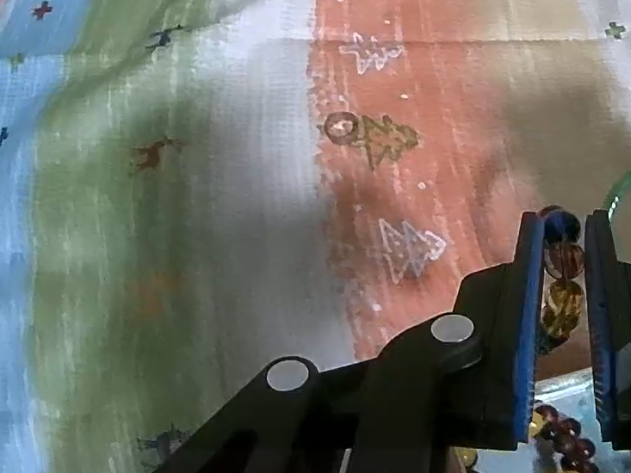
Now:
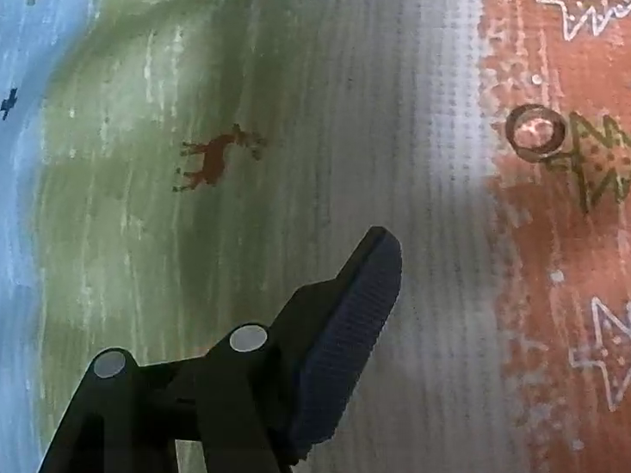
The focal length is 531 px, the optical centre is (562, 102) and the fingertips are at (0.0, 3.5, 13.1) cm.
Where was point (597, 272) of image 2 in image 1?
[382, 204]
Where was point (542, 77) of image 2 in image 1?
[345, 97]
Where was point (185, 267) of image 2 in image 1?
[137, 223]
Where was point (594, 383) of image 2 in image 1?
[383, 267]
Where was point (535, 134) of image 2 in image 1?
[341, 129]
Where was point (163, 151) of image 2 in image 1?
[120, 155]
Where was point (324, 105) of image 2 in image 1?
[217, 122]
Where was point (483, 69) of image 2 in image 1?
[309, 94]
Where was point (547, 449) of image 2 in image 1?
[357, 309]
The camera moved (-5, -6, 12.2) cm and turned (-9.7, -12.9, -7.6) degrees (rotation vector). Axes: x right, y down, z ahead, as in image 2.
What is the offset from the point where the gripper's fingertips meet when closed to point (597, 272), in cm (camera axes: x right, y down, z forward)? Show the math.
Match in image 1: (382, 204)
Lens distortion: small
Corrected for the turn = (382, 204) rotated by (9.7, 12.9, 7.6) degrees = (504, 95)
Shift in y = 95 - 272 = -177 px
Pixels from centre = 95 - 102 = -7 px
Depth = (focal length × move down - pixels from centre × move ahead) / shift = (531 × (-6) - (-7) × 12.2) / (-177) = (-3186 - (-85.4)) / (-177) = -3100.6 / (-177) = 17.5 cm
Right of the camera ≈ 1.2 cm
Down from the camera ≈ 5.8 cm
From the fingertips = (right, down, depth) - fingertips = (1.2, 5.8, 17.5) - (0.0, 3.5, 13.1) = (1.2, 2.3, 4.4) cm
Would the fingertips close on that exact spot? no
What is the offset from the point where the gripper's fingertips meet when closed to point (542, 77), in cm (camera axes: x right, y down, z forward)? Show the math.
Match in image 1: (345, 97)
Lens distortion: large, but it has little effect on this depth
Corrected for the turn = (345, 97) rotated by (9.7, 12.9, 7.6) degrees = (480, -11)
Shift in y = -11 - 77 = -88 px
Pixels from centre = -11 - 102 = -113 px
Depth = (focal length × move down - pixels from centre × move ahead) / shift = (531 × (-6) - (-113) × 12.2) / (-88) = (-3186 - (-1378.6)) / (-88) = -1807.4 / (-88) = 20.5 cm
Right of the camera = (x - centre x) × depth / focal length = (542 - 562) × 20.5 / 531 = -0.8 cm
Down from the camera = (y - centre y) × depth / focal length = (77 - 102) × 20.5 / 531 = -1.0 cm
From the fingertips = (right, down, depth) - fingertips = (-0.8, -1.0, 20.5) - (0.0, 3.5, 13.1) = (-0.8, -4.5, 7.4) cm
Would the fingertips close on that exact spot? no
